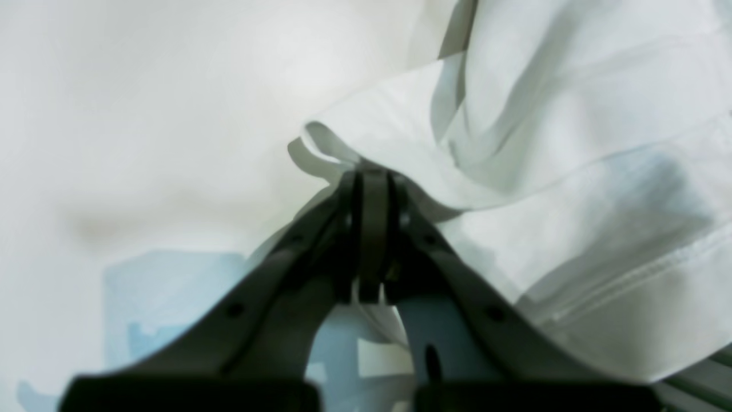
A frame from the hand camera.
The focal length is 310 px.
How far does the camera sit from point (281, 202) (mm)?
Close to 134mm.

what's the real distance point (424, 43) to point (233, 258)
[mm]
It comes to 129mm.

distance point (191, 339) and point (114, 30)
[mm]
~116mm

Find the depth of point (225, 271). [mm]
Roughly 130mm from the viewpoint.

Depth estimate for point (114, 30), please. [mm]
That's 107mm.

the depth at point (310, 103) (mm)?
131mm from the camera.

What's the straight distance from point (225, 271) over to point (281, 202) (mm)?
Straight line: 37mm.

